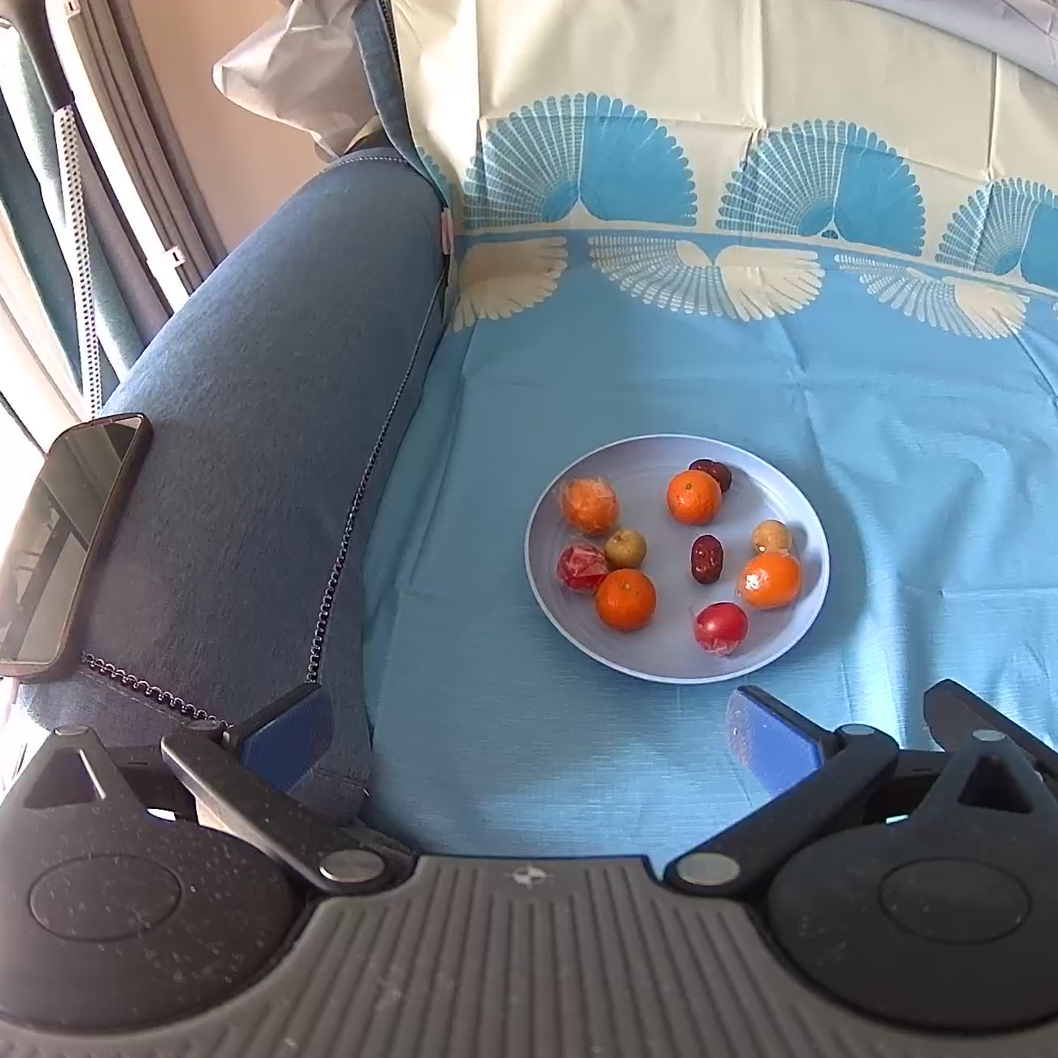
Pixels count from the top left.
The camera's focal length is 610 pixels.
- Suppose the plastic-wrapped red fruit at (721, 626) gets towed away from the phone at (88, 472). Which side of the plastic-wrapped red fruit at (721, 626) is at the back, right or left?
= left
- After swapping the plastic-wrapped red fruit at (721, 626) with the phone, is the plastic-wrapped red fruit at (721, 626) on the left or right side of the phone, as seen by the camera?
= left
